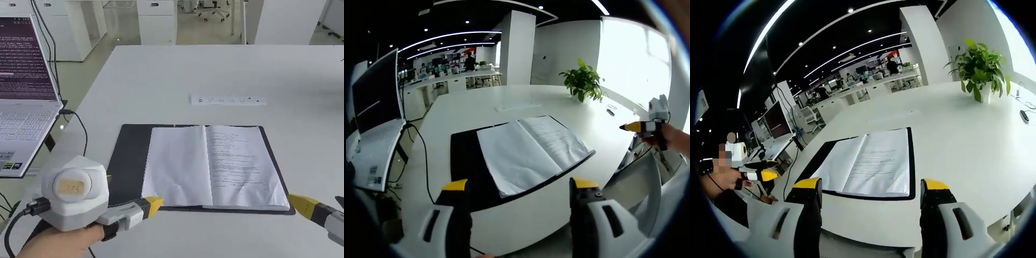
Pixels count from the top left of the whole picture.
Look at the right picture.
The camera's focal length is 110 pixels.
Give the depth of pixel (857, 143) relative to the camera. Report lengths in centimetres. 48.9
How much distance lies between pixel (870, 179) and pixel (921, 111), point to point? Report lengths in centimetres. 45.4
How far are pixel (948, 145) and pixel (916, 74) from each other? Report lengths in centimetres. 231.4
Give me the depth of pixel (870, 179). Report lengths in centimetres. 29.8
